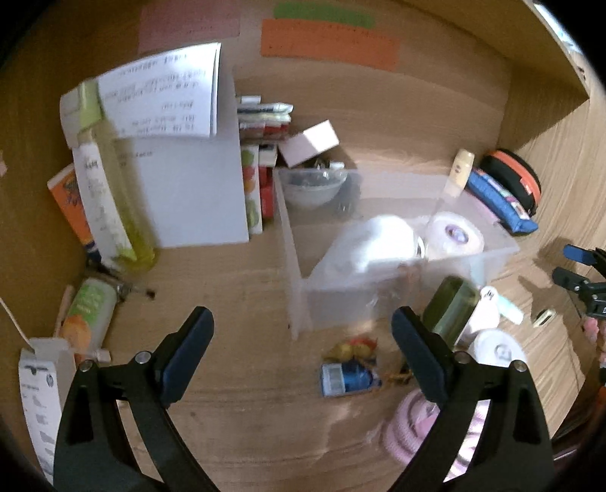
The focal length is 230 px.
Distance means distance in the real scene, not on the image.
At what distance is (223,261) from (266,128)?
149 millimetres

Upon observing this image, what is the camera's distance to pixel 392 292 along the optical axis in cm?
16.9

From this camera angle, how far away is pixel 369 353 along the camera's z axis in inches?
6.52

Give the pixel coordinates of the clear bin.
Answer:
(489,261)

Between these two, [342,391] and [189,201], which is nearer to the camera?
[342,391]

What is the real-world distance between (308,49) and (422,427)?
1.383ft

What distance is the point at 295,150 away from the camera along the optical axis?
270 millimetres

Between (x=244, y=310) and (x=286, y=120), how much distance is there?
190 millimetres

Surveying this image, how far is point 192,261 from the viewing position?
0.806 feet

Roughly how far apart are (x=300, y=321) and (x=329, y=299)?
0.034 m

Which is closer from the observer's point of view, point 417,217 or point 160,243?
point 160,243

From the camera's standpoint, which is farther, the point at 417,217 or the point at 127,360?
the point at 417,217

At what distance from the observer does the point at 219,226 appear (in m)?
0.256

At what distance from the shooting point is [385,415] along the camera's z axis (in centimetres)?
13.5

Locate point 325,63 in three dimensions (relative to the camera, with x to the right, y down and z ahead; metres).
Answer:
(0.033, -0.258, 0.257)

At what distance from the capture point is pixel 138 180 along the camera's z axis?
0.655 ft

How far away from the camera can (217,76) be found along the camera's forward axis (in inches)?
4.68

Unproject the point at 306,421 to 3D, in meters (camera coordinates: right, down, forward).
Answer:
(0.003, 0.128, 0.134)
